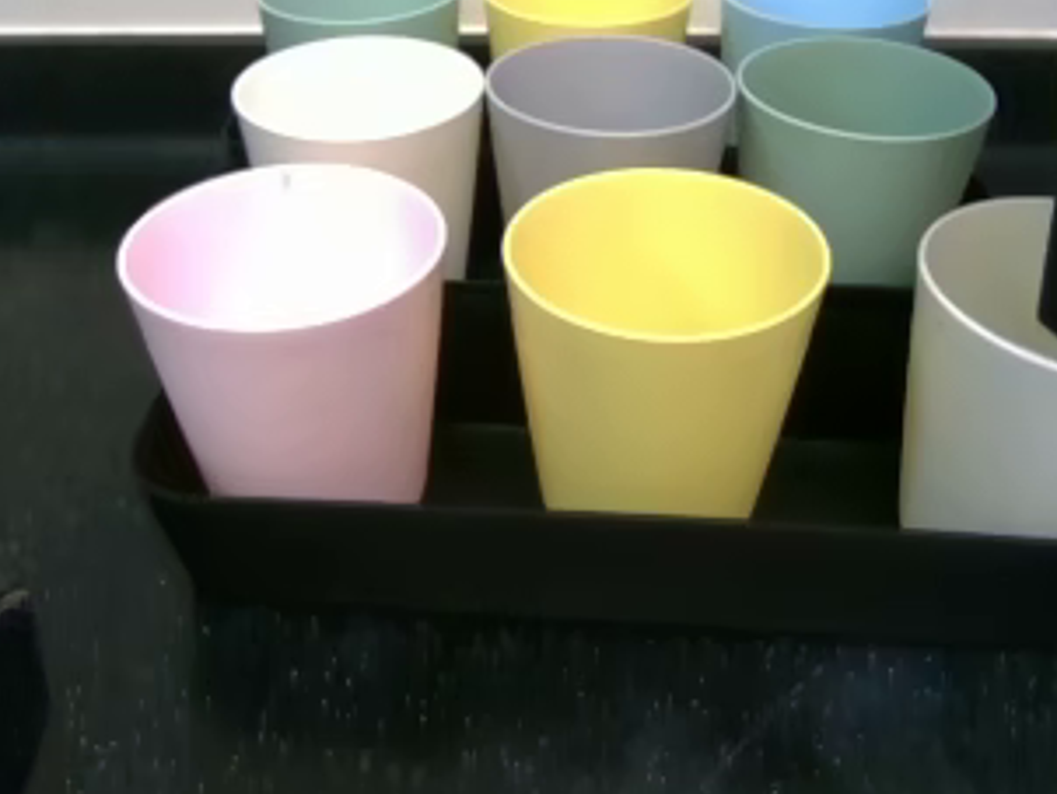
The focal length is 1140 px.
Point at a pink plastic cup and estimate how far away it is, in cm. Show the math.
Pixel: (278, 264)
Opposite edges: (274, 494), (284, 165)
Size in the image = sqrt((284 - 274)^2 + (494 - 165)^2) = 329 px
Physical size ≈ 8.8 cm
Depth = focal length * physical size / size in the image = 1140 * 8.8 / 329 = 30.5 cm
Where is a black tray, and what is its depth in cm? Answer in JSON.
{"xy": [813, 568], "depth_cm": 26.8}
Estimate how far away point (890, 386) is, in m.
0.333
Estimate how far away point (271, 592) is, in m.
0.289
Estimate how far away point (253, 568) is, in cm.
28.3
